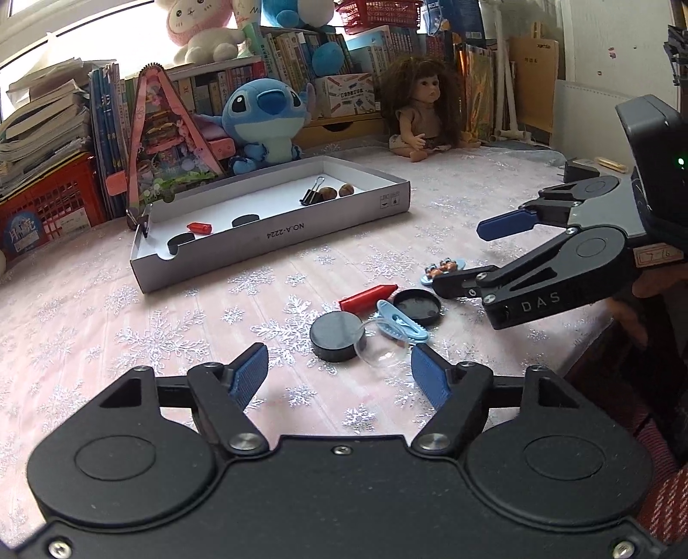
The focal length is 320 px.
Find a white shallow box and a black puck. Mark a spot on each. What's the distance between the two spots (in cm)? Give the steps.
White shallow box: pixel (275, 234), depth: about 29.0 cm
Black puck: pixel (337, 336), depth: about 18.3 cm
Difference across the image: about 9.2 cm
Depth difference = 29.0 - 18.3 = 10.7 cm
Distance = sqrt(difference across the image^2 + depth difference^2) = sqrt(9.2^2 + 10.7^2) = 14.1 cm
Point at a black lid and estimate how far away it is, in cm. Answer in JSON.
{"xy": [417, 306], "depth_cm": 21.2}
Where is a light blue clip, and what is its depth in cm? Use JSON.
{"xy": [400, 327], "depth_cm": 18.5}
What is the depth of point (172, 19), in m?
0.463
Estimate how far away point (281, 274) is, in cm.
26.3
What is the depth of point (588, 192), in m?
0.179
